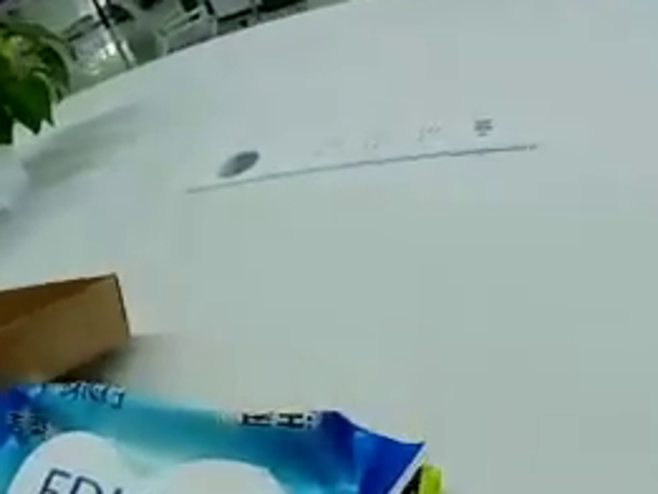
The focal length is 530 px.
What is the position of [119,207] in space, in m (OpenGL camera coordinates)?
(-0.204, 0.043, -0.495)

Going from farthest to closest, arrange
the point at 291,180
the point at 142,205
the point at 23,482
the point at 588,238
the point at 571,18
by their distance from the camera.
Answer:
the point at 571,18 → the point at 142,205 → the point at 291,180 → the point at 588,238 → the point at 23,482

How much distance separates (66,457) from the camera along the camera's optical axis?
0.152 metres

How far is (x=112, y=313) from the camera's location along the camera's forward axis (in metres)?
0.294

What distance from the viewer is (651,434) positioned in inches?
6.67

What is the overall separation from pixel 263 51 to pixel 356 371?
25.70 inches

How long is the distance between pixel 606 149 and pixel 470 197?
10.5 cm

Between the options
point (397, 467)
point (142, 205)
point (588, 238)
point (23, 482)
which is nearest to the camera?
point (397, 467)

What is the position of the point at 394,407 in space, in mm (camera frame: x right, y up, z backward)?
(29, -69, -221)

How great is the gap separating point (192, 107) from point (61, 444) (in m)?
0.571

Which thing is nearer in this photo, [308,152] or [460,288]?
[460,288]

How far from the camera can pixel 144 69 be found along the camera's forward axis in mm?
1031

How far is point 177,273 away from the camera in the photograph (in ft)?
1.186

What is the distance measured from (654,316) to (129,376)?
285 millimetres

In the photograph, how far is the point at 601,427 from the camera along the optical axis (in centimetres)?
18.0

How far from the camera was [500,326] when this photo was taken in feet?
0.778

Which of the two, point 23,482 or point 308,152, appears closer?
point 23,482

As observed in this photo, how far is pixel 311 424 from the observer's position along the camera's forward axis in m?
0.133

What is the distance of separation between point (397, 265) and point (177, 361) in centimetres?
13.5

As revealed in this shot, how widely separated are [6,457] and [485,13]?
0.677 metres

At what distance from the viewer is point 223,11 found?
4.480 meters

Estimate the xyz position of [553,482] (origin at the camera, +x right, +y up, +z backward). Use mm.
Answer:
(84, -85, -170)

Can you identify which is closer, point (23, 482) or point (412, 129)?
point (23, 482)
